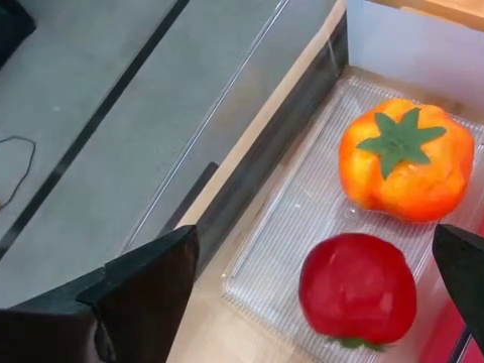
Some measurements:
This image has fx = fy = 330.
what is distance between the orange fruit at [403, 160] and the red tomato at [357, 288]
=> Approximately 7.4 cm.
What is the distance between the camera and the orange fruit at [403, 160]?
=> About 18.1 cm.
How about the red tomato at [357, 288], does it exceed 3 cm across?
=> yes
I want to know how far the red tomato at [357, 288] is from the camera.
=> It's 16.9 cm away.
